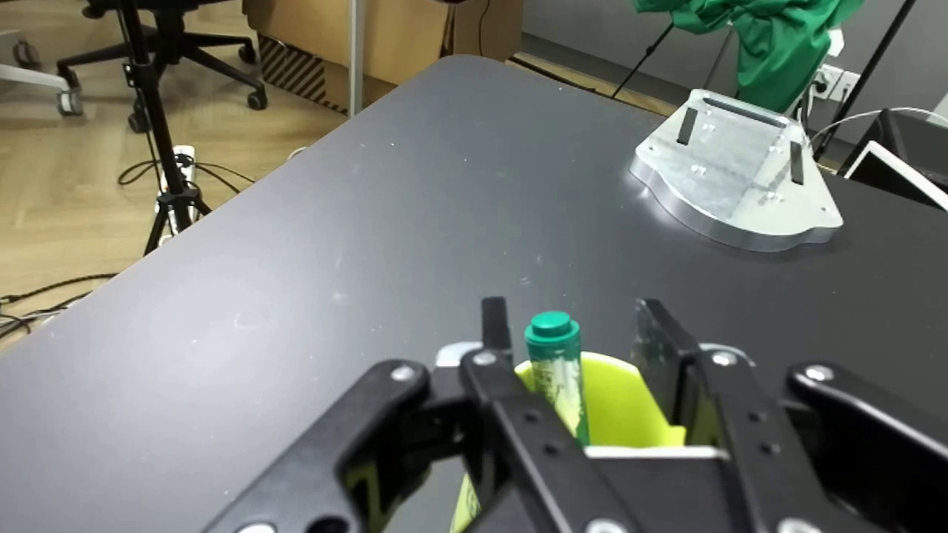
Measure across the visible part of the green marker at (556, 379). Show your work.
Actual span ≈ 1.5 cm
Edge pixels: (534, 381), (581, 377)
Span in pixels = √((581 - 534)² + (381 - 377)²) = 47 px
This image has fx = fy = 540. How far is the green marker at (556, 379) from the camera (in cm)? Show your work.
Distance from the camera = focal length × actual span / span in pixels = 540 × 1.5 / 47 = 17.2 cm
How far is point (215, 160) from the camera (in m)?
1.436
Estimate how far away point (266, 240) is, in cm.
37.1
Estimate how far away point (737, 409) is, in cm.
9.9
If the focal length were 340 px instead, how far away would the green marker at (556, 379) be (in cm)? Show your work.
Distance from the camera = focal length × actual span / span in pixels = 340 × 1.5 / 47 = 10.9 cm
